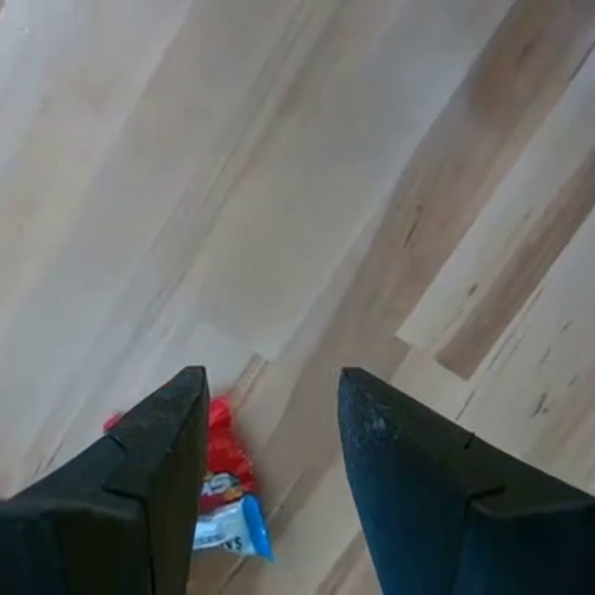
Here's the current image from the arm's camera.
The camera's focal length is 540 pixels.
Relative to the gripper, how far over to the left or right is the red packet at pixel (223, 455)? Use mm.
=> 14 millimeters left
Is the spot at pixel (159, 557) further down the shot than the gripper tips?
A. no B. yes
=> B
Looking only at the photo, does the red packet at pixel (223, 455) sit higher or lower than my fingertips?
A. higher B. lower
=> B
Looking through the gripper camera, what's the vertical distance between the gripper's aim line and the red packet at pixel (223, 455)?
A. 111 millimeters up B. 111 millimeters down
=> B
